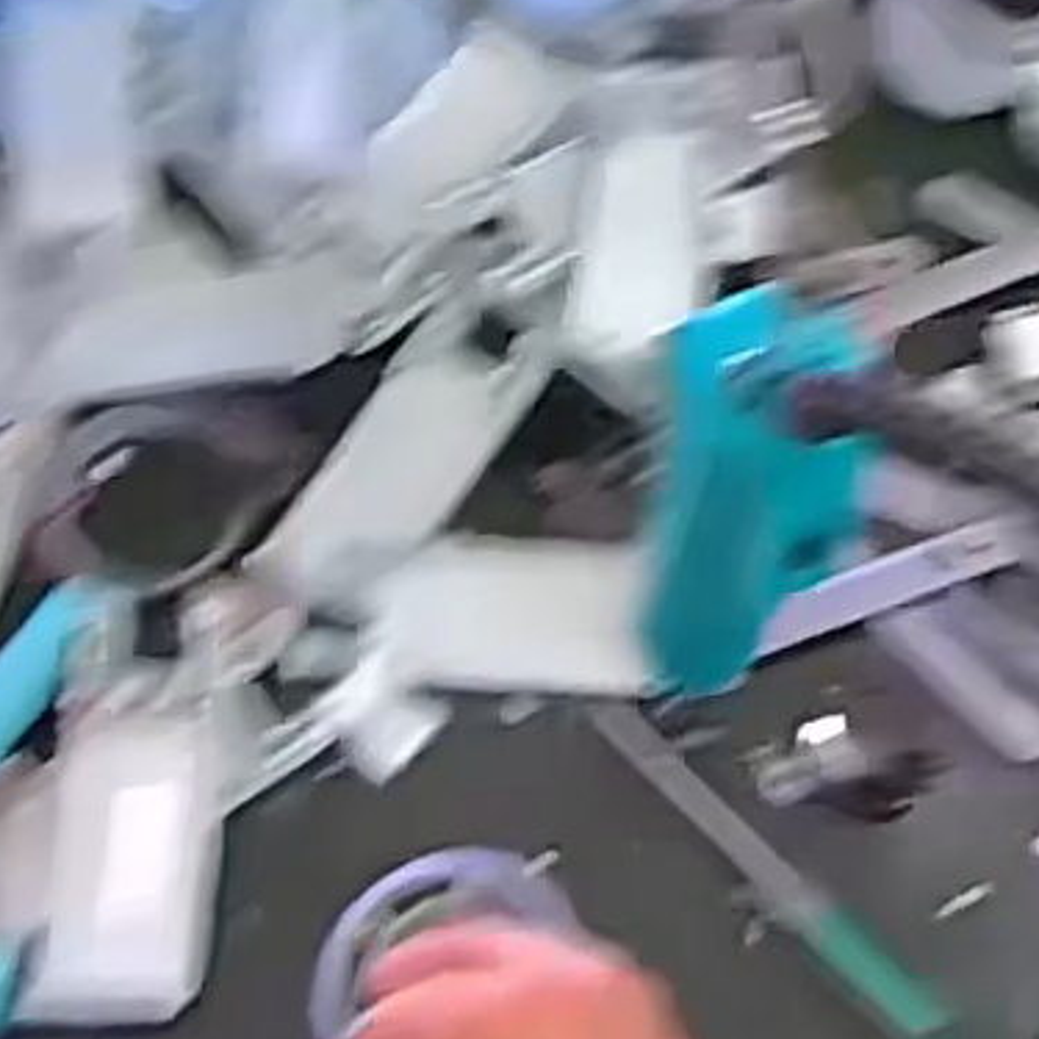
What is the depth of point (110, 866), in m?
0.45
